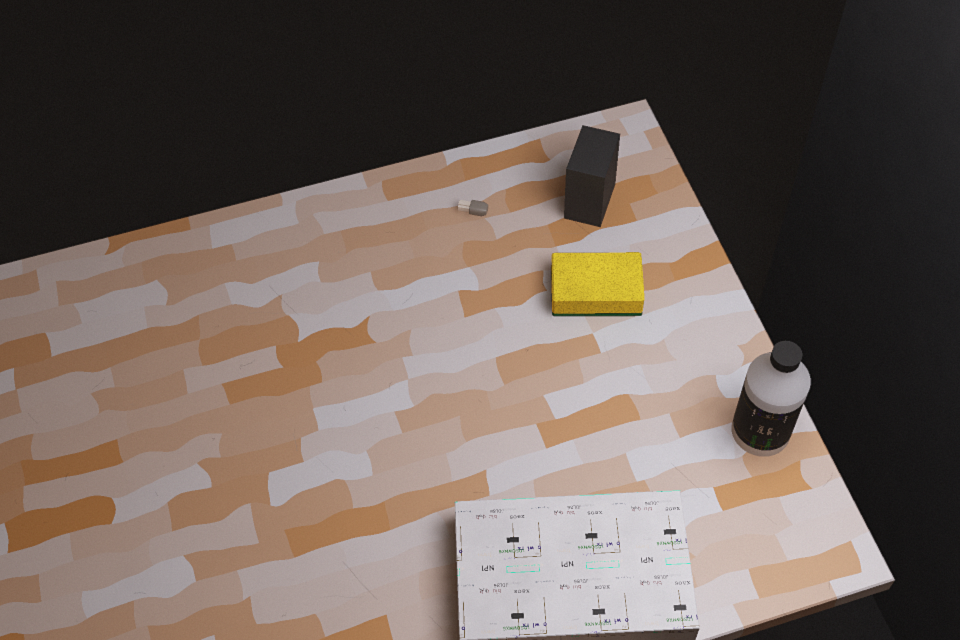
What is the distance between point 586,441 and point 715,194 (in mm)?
1297

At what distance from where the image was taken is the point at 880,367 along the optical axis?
1.846 m

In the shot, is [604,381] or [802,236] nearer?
[604,381]

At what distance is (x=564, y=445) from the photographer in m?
1.397

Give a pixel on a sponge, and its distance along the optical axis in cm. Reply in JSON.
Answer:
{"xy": [597, 284], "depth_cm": 146.8}

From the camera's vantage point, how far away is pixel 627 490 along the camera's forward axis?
1.365m

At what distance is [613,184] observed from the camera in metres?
1.574

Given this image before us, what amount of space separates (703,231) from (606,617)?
52.9cm

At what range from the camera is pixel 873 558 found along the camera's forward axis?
1.315 m

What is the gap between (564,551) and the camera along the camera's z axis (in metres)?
1.284

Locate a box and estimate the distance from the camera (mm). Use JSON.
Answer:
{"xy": [591, 175], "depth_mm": 1480}

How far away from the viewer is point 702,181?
259.9cm

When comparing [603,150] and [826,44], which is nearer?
[603,150]

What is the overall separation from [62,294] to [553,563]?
2.272ft

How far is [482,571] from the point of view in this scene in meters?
1.275

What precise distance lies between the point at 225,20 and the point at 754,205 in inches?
50.36

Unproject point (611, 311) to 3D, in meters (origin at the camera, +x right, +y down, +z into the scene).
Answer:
(0.155, -0.010, 1.477)

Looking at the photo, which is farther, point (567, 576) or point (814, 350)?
point (814, 350)

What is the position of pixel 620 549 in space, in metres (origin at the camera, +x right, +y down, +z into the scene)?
(0.144, 0.235, 1.284)
